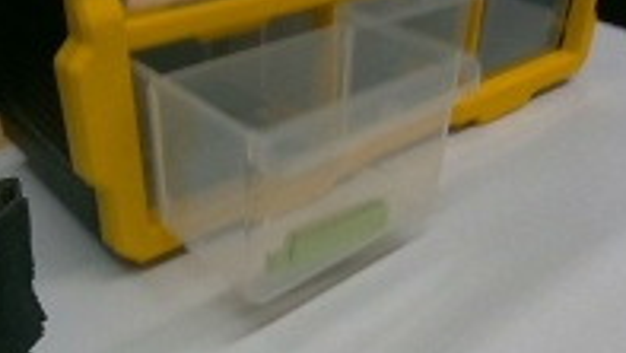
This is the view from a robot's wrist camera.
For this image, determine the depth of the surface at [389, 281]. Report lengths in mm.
The surface at [389, 281] sits about 329 millimeters away.
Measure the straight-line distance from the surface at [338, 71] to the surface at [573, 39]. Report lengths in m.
Close to 0.256 meters.
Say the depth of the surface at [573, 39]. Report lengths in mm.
Close to 522 millimeters.
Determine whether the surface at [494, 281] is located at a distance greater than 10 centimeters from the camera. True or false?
True
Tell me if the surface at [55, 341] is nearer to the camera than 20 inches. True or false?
True
